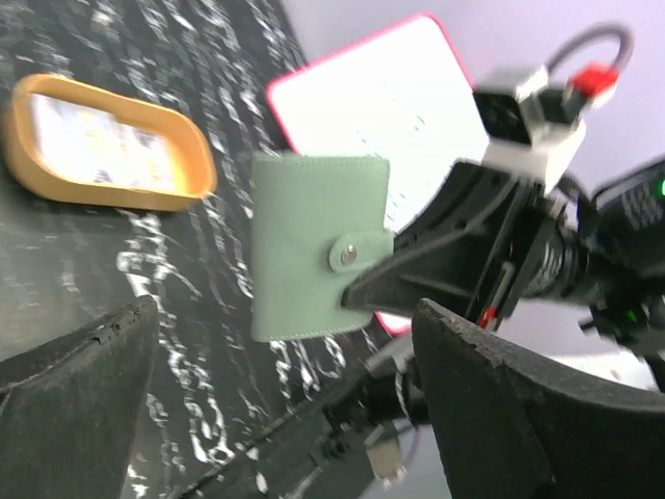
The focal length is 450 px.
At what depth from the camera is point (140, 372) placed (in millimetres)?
127

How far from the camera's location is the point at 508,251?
278mm

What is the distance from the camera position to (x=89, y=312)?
0.35 metres

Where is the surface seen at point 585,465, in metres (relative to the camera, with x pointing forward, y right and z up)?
(0.065, 0.035, -0.030)

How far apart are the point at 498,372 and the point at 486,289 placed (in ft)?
0.62

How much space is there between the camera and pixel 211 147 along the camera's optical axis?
0.55 meters

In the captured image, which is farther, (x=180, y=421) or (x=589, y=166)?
(x=589, y=166)

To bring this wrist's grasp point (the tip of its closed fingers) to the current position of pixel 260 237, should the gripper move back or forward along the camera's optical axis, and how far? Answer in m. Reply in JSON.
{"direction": "forward", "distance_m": 0.083}

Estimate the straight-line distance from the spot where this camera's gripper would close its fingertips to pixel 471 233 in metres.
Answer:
0.16

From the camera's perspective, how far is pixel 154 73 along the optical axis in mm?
518

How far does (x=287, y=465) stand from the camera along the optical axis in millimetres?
468

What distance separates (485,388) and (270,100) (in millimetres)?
634

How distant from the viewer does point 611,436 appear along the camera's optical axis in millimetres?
60

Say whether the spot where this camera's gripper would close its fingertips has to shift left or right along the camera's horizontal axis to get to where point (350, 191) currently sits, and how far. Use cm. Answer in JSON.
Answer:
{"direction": "right", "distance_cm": 2.5}

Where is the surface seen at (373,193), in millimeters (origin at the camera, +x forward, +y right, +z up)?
(245, 21, 30)

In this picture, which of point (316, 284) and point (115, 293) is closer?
point (316, 284)

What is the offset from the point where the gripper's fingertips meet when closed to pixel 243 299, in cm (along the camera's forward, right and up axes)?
(35.4, -8.5, -3.8)

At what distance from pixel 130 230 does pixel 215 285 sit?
0.11 m

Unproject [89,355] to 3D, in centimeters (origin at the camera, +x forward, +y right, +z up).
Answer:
(9.4, -5.4, -2.3)

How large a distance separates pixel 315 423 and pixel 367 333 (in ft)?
0.65

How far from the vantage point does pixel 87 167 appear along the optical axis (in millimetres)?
371

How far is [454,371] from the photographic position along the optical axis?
114mm

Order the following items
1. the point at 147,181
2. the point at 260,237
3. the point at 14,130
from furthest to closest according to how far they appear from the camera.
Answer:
the point at 147,181
the point at 14,130
the point at 260,237

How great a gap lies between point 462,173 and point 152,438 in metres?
0.32

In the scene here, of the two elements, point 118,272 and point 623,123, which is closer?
point 118,272

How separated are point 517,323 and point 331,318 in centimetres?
63.0

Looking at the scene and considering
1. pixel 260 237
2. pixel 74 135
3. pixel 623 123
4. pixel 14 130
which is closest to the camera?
pixel 260 237
